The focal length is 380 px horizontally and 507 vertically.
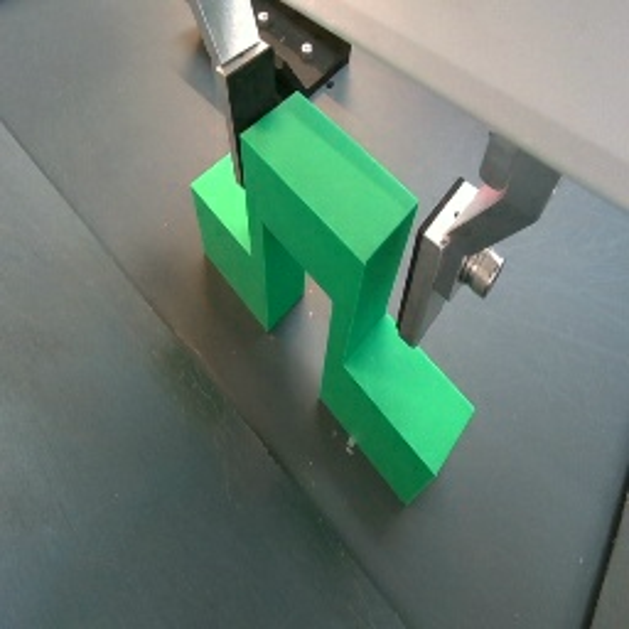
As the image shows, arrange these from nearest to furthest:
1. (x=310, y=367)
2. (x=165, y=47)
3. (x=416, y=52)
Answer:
(x=416, y=52) → (x=310, y=367) → (x=165, y=47)

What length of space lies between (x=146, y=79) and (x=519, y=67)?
0.319 m

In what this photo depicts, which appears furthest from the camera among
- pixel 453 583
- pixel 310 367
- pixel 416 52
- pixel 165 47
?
pixel 165 47

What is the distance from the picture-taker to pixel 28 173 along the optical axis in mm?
244

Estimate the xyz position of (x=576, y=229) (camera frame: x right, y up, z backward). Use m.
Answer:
(0.189, 0.045, -0.267)

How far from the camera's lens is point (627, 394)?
21.8cm

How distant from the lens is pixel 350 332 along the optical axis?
14.9 cm

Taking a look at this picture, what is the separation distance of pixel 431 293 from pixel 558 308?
173mm

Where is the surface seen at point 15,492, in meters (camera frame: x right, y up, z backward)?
(-0.133, -0.061, -0.173)

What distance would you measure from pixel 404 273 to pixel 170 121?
0.640 ft

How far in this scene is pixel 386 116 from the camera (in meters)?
0.304

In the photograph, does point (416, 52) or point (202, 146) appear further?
point (202, 146)

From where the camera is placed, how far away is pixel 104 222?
0.251 meters

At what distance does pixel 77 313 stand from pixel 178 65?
0.194m

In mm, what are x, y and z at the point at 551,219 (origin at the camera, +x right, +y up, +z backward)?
(173, 50, -269)

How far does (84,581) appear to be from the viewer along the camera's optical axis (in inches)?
6.33

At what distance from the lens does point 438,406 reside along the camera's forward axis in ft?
0.514

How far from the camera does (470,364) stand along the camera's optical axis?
0.221 metres

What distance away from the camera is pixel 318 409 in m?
0.207

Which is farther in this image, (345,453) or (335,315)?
(345,453)

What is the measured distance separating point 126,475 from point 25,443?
5.2cm

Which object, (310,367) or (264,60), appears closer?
(264,60)

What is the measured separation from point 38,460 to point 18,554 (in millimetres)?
30
